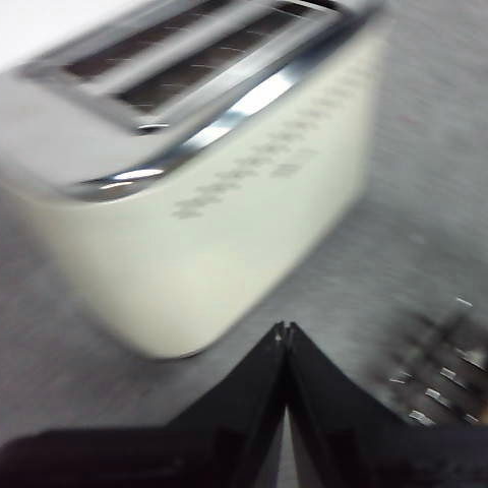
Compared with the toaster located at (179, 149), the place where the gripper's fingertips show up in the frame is lower.
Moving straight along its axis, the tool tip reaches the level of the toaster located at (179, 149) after 10.6 centimeters.
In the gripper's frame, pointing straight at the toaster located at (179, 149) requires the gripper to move up.
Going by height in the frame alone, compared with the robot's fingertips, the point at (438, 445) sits lower.
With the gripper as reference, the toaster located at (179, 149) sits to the left.
